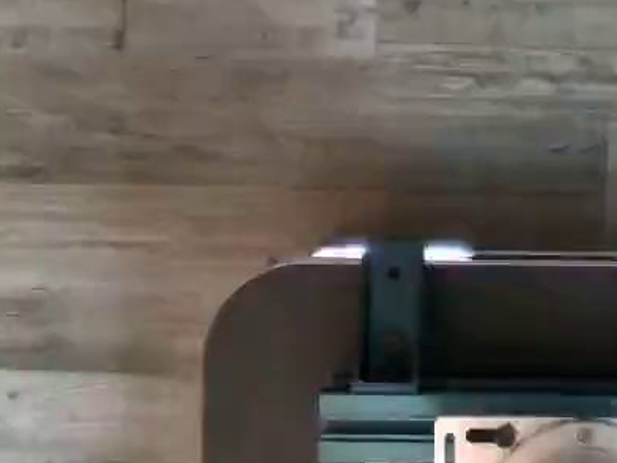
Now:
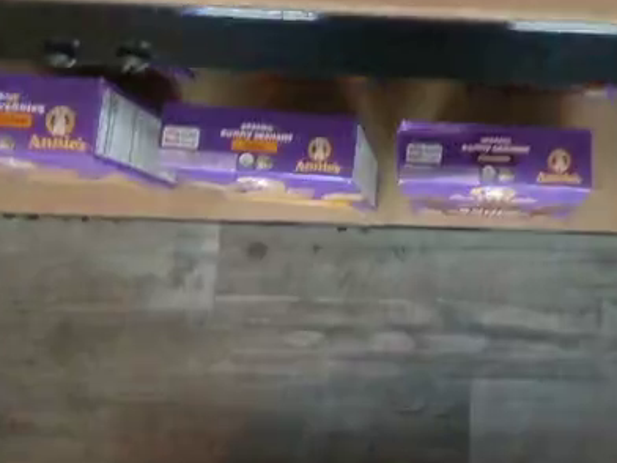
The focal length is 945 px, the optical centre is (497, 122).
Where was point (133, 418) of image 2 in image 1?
[310, 149]
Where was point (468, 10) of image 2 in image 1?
out of view
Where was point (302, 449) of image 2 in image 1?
[459, 179]
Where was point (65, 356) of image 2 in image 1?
[247, 96]
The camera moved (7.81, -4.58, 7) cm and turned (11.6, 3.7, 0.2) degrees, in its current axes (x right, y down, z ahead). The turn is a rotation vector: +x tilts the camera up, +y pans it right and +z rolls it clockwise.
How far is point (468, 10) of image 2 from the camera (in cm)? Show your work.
Match in image 1: out of view, so can't triangulate
Depth by eye ≈ 22.5 cm
